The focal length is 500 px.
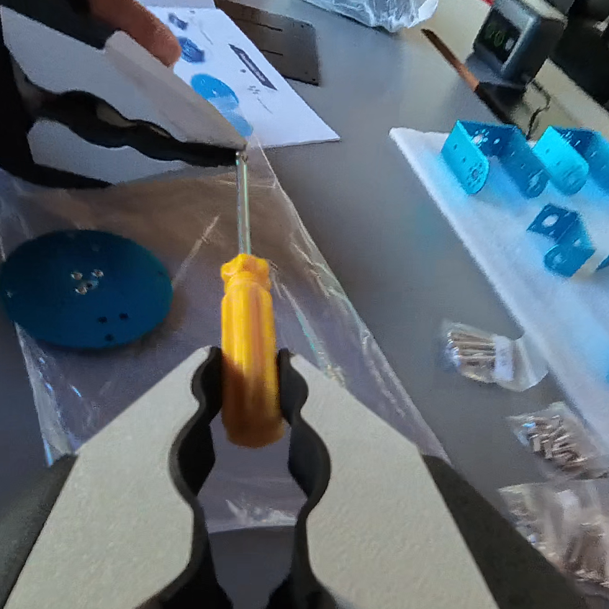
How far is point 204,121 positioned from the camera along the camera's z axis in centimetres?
22.8

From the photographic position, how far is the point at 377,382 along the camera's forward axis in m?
0.259

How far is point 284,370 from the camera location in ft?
0.420

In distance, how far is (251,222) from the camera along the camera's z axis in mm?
323

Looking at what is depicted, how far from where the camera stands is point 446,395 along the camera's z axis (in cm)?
26.6

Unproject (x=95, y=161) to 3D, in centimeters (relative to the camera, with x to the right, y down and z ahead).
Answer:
(-9.7, -6.2, 24.0)

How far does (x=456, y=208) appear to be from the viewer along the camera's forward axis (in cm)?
40.2

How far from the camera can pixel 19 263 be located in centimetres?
23.9

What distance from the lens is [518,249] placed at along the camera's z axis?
38.5 cm

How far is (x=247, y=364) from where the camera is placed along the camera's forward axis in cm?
13.5

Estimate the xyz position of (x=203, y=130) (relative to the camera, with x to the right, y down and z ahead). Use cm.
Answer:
(-4.4, -6.9, 22.8)
